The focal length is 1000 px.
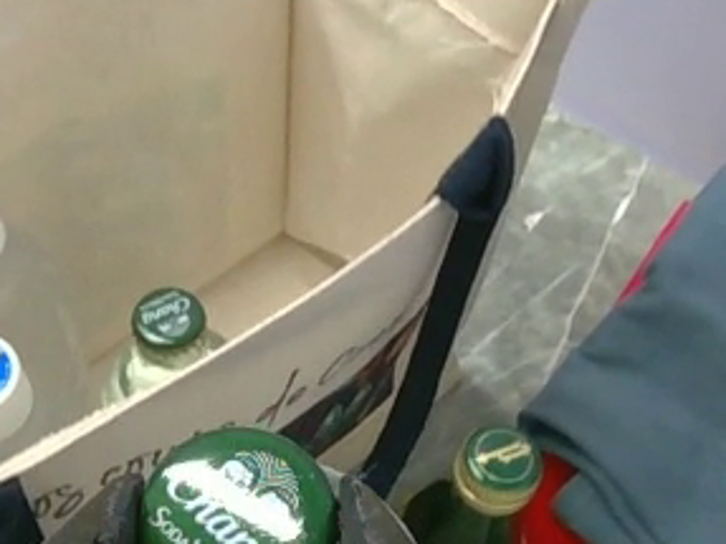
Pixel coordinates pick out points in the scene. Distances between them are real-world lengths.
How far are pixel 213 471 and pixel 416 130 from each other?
11.78 inches

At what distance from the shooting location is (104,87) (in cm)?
42.4

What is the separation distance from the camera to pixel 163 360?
35.9 cm

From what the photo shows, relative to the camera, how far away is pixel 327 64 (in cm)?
44.1

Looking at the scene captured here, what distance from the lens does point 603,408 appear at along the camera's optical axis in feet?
1.615

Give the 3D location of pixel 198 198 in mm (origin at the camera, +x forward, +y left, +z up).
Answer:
(501, 83, 36)

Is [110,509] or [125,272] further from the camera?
[125,272]

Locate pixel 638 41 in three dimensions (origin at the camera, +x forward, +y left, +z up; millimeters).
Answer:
(626, -163, 135)

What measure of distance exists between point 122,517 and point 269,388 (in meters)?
0.191

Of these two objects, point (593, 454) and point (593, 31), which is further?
point (593, 31)

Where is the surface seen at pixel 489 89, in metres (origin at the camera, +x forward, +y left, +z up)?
(0.377, -0.045, 0.065)

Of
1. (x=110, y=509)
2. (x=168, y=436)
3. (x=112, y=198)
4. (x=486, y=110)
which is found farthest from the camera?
(x=112, y=198)

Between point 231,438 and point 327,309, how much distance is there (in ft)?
0.495

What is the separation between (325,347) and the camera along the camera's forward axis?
313mm

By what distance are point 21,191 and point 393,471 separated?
0.202m

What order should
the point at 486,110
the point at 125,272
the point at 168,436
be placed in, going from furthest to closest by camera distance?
the point at 125,272 → the point at 486,110 → the point at 168,436

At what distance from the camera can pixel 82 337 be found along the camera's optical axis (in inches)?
20.30

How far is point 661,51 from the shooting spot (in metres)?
0.623

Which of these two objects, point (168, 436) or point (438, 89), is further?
point (438, 89)

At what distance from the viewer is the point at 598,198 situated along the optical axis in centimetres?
64.1

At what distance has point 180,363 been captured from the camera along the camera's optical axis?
361mm

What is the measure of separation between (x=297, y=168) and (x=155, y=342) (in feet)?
0.636

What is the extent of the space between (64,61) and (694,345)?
0.332 m
